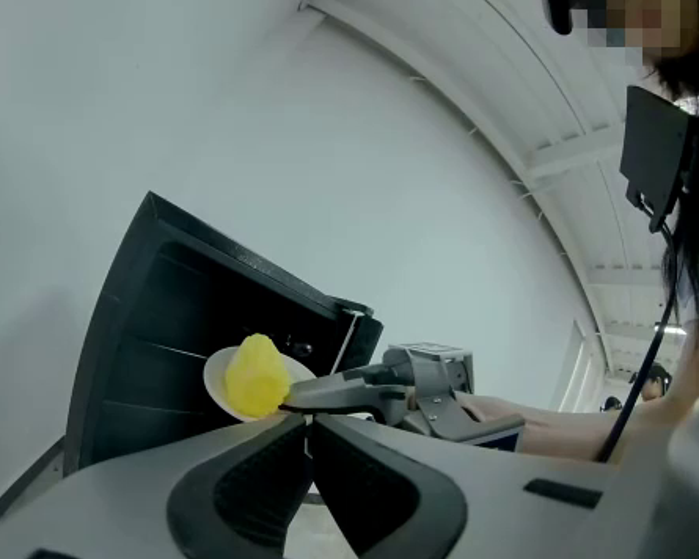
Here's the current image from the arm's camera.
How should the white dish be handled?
Keep it level and grip it gently.

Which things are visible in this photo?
A yellow object, a white oval dish, a black open-fronted unit, grey and black grippers, and part of a person are visible.

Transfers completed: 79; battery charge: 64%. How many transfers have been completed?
A total of 79 transfers have been completed.

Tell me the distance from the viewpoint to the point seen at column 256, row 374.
roughly 6.9 inches

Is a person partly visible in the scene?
Yes, at the right side.

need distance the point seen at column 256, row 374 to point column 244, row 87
roughly 52.5 inches

